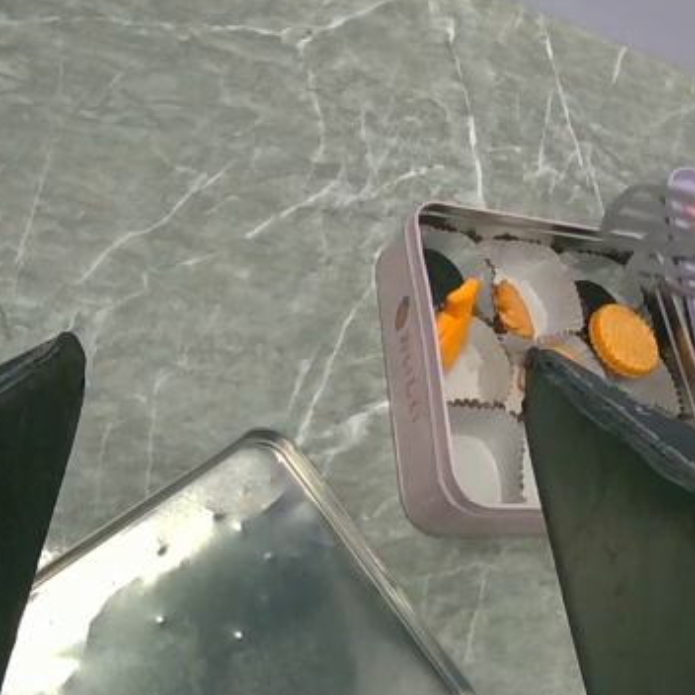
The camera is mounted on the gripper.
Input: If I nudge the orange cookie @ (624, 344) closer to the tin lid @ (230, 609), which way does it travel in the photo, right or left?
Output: left
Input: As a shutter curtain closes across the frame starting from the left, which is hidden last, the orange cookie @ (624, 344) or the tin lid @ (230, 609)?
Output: the orange cookie
